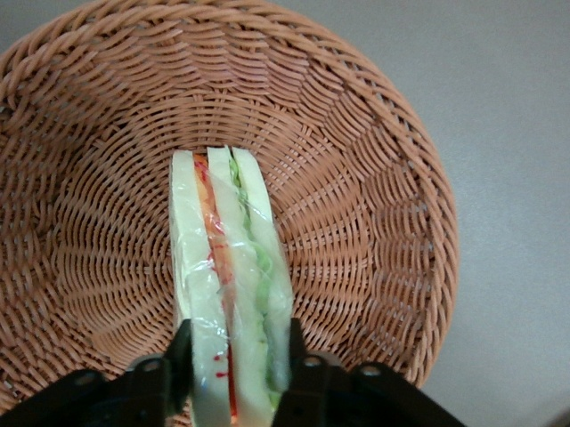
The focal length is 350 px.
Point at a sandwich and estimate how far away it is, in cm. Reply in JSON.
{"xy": [232, 282], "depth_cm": 15.6}
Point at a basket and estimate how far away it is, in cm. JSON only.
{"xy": [121, 84], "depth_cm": 20.1}
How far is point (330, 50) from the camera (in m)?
0.17
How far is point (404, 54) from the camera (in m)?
0.22
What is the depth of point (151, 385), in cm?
10.1
